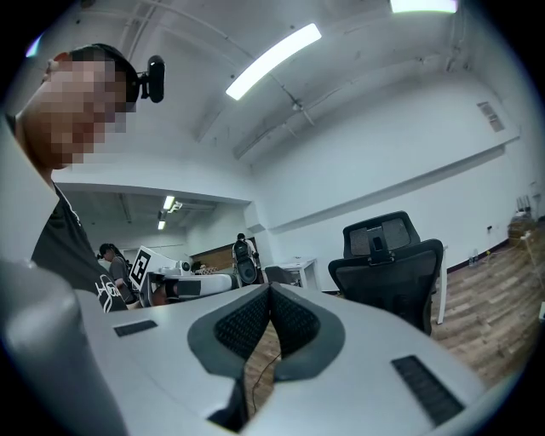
1. Judging from the image, how far is the surface at (234,195) from the surface at (294,146)? Give it in m. Digits only.
1.43
2. Estimate the distance between the camera and the surface at (154,183). Give it in m. Digits only.
1.26
3. How far is the surface at (358,262) from me, looking through this camera? Give it in m. Digits only.
0.45
4. is the surface at (383,152) behind the surface at (237,157) depth-wise
no
5. Figure out the depth difference between the surface at (243,184) and the closer surface at (294,146)
Give it in m. Digits only.
0.36
6. Please report the distance between the lens and the surface at (234,195). Give it in m. Digits only.
2.27
7. The surface at (237,157) to the surface at (358,262), how far? Give it in m. Digits only.
2.78
